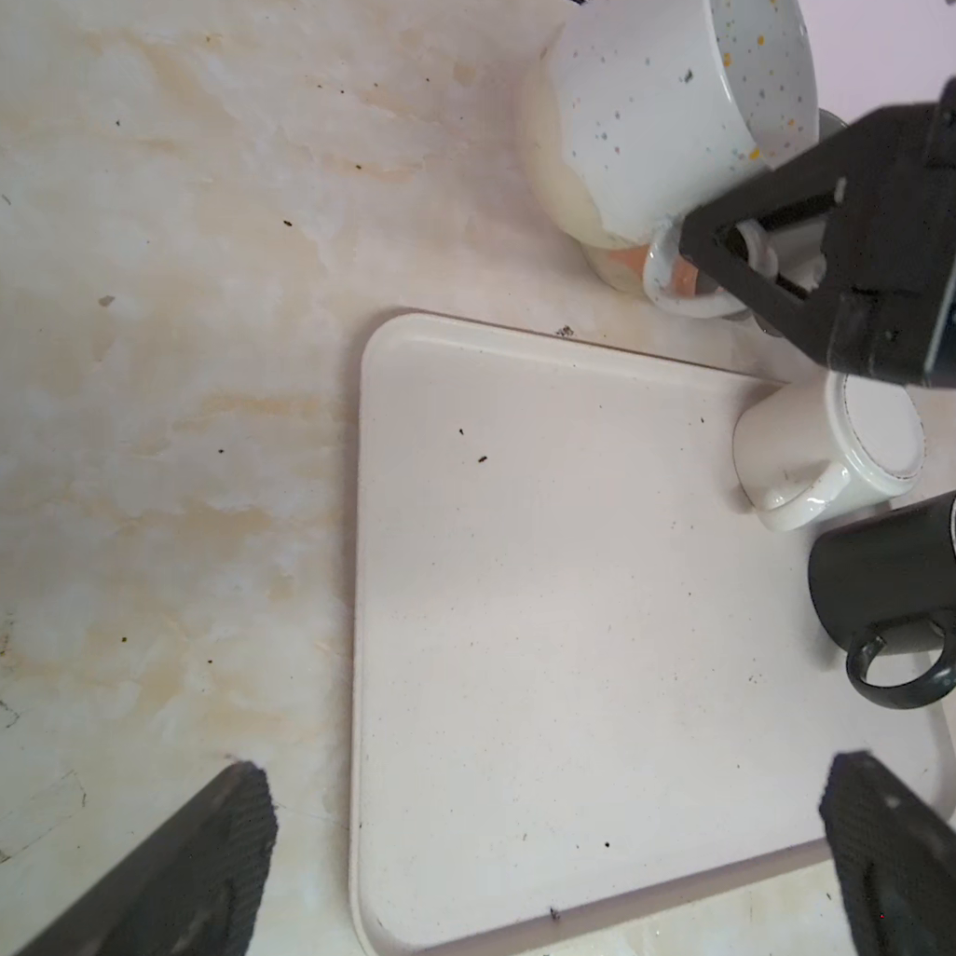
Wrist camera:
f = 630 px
> How wide must the gripper open to fit around the white mug at x=830, y=444?
7.5 centimeters
> How far does the camera sit from the black mug at x=923, y=577?
34.5 centimeters
> For this image, determine the depth of the handle at x=799, y=511.
34.9 centimeters
> Give me the direct distance from the handle at x=799, y=511 to the white mug at x=830, y=444.
3.8 centimeters
